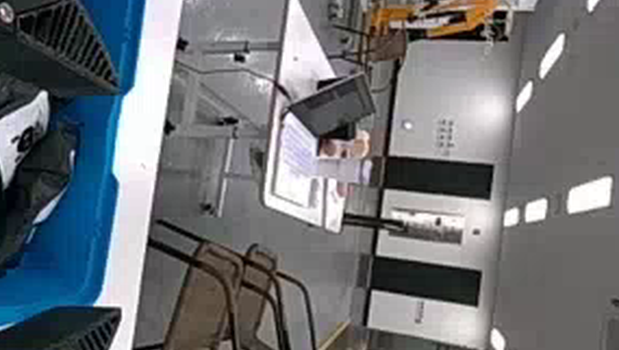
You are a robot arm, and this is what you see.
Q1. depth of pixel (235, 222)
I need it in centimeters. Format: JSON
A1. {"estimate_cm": 292.2}

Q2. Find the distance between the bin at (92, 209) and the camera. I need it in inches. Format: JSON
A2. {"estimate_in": 16.3}

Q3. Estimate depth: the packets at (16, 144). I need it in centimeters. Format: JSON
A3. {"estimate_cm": 33.2}

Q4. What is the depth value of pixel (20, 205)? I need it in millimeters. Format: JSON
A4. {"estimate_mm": 332}

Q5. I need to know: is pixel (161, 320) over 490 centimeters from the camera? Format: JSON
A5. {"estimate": false}

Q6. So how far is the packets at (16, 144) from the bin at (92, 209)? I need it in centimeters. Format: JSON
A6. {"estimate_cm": 9.9}

